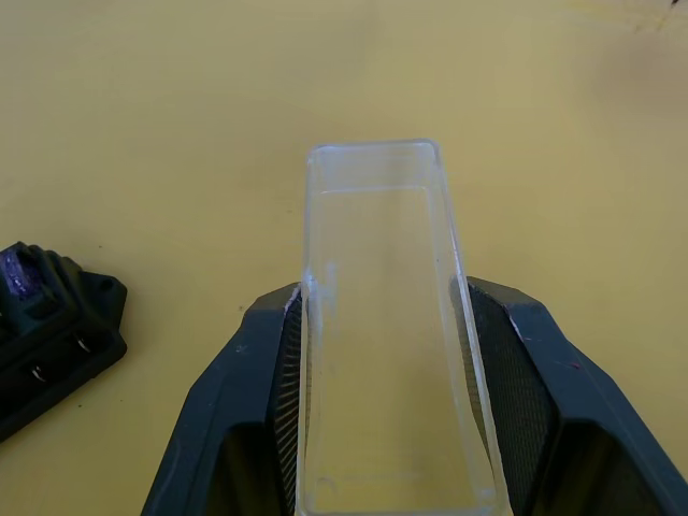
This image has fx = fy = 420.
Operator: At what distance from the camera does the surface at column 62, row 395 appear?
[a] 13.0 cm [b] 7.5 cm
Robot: [a]
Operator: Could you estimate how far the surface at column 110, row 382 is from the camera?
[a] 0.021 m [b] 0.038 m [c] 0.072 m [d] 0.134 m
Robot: [d]
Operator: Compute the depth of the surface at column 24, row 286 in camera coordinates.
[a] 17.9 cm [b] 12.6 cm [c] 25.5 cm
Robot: [b]
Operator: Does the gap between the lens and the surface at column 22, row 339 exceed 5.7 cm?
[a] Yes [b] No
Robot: [a]
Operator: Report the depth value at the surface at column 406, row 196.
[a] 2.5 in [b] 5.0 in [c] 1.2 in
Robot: [b]
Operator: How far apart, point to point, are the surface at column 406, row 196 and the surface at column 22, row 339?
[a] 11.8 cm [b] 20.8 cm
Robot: [a]
